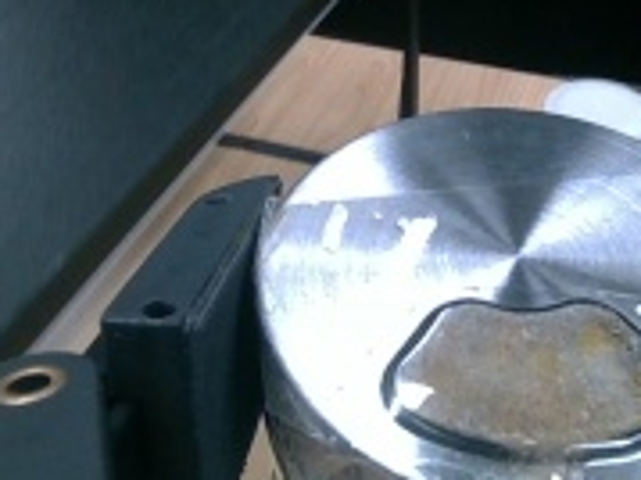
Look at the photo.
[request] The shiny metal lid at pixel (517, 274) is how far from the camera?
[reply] around 8.1 cm
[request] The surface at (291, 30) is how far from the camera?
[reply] around 39.4 cm
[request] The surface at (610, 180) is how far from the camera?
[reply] around 8.8 cm
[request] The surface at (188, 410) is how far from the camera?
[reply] around 7.5 cm
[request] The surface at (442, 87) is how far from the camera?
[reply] around 79.1 cm
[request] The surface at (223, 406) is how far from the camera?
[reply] around 8.2 cm
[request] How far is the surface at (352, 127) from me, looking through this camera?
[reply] around 75.3 cm
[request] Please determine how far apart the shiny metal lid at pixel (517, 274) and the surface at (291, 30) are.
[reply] around 33.4 cm
